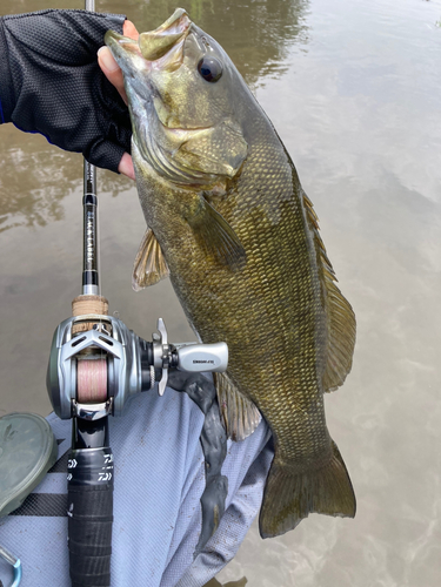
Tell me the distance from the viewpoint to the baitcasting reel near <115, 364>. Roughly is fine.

34 cm.

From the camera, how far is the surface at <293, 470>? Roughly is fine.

45 cm.

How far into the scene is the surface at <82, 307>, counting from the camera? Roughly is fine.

40 cm.

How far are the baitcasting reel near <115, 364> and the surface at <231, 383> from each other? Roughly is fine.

13 cm.

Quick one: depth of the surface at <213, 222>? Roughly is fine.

38 cm.

